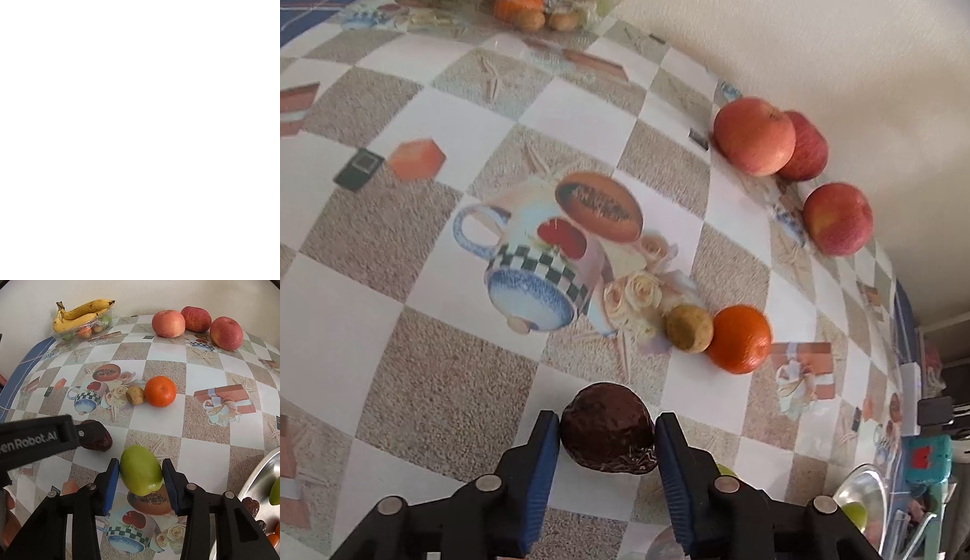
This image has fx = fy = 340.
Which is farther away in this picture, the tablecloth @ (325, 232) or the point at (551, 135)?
The point at (551, 135) is further.
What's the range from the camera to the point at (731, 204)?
The camera is 23.9 centimeters from the point at (731, 204).
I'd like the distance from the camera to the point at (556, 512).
Estimated at 11.7 centimeters.
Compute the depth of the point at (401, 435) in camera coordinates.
It's 9.9 centimeters away.
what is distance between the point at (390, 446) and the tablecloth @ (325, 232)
Straight line: 10.1 centimeters.
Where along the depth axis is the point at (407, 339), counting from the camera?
Around 11.4 centimeters.
